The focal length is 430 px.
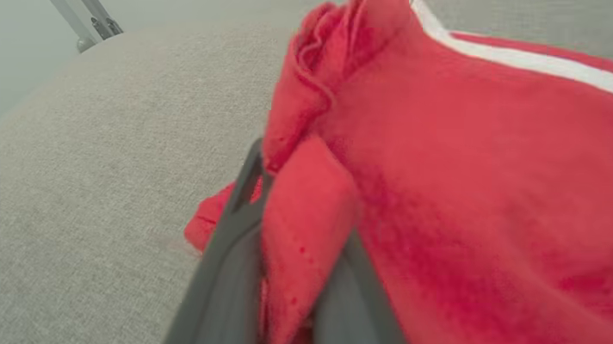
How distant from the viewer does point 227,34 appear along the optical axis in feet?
1.332

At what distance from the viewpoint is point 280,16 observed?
0.395 m

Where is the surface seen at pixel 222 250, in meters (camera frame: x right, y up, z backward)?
(-0.014, -0.013, -0.075)

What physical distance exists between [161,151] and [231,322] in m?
0.249

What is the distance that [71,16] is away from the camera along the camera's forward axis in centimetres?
93.6

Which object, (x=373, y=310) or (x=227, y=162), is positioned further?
(x=227, y=162)

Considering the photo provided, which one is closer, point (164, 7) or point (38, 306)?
point (38, 306)

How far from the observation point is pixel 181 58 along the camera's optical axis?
398 millimetres

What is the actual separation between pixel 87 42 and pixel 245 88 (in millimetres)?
863

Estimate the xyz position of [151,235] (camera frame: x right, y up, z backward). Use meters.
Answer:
(-0.088, -0.036, -0.243)

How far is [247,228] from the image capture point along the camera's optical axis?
3.13 inches

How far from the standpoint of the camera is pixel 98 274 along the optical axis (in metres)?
0.238

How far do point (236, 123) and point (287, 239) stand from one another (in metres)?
0.217

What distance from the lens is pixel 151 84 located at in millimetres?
376

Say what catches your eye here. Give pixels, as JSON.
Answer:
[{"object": "garment", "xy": [513, 193]}]

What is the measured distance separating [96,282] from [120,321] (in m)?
0.036

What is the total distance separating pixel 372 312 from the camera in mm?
66

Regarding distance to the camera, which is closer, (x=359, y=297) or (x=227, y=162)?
(x=359, y=297)
